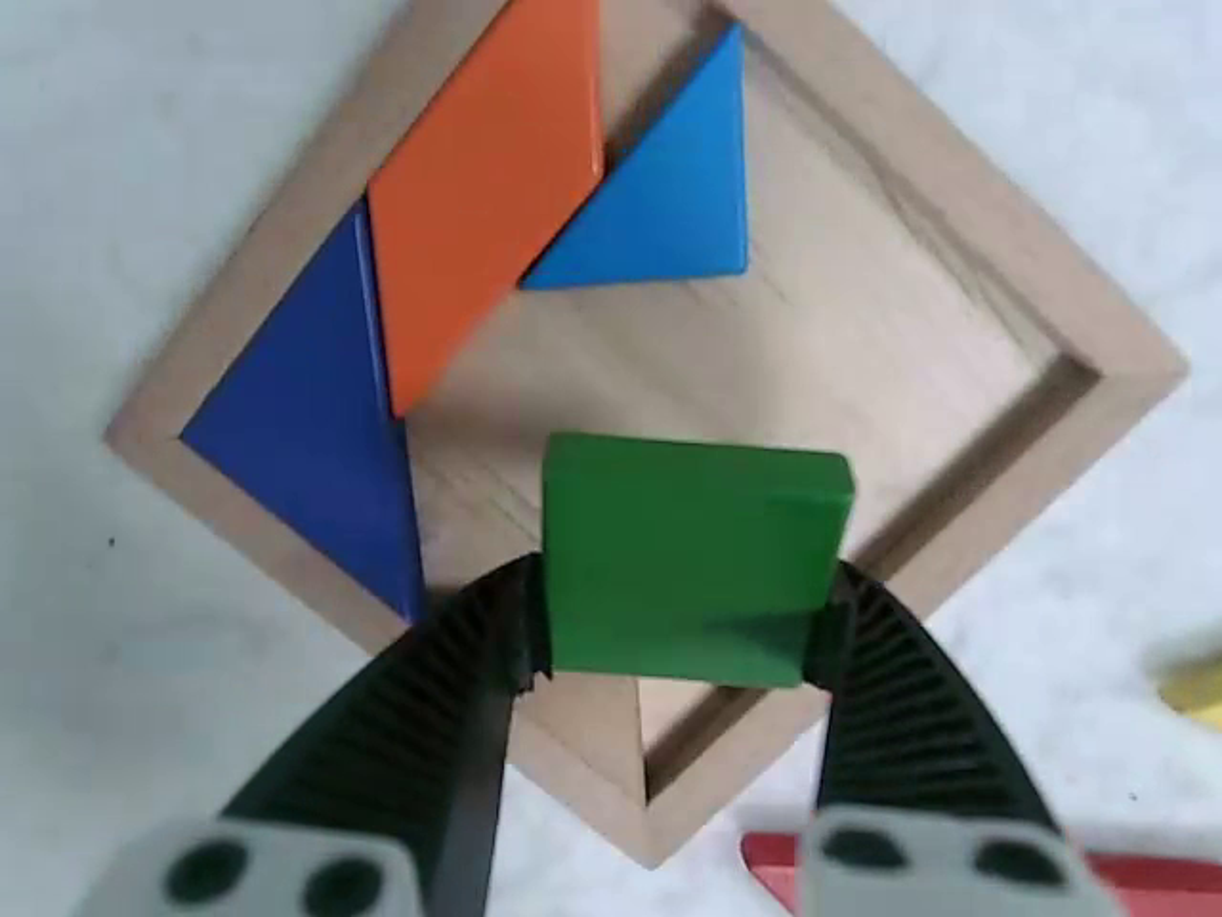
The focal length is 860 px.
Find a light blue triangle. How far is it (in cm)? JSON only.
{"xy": [657, 191], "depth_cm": 12.7}
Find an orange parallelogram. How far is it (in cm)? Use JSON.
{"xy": [487, 184], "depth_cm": 12.6}
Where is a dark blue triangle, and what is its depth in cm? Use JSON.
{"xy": [306, 421], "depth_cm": 13.7}
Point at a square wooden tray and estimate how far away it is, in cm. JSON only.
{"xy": [1070, 373], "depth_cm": 13.8}
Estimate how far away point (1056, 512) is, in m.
0.146
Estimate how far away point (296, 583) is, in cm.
14.6
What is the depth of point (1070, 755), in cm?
15.9
